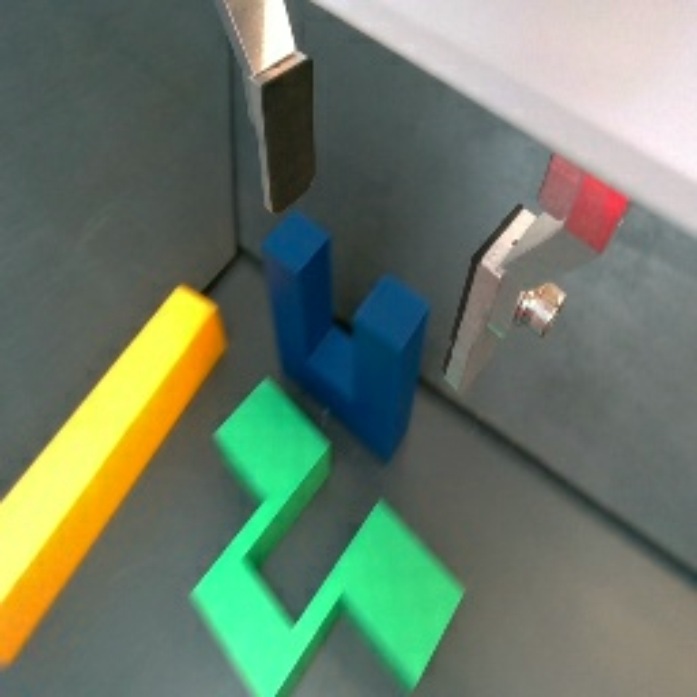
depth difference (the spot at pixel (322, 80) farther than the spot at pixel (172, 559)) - 0.080 metres
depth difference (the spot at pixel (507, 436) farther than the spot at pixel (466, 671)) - 0.058 metres
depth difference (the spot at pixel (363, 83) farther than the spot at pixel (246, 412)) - 0.051 metres
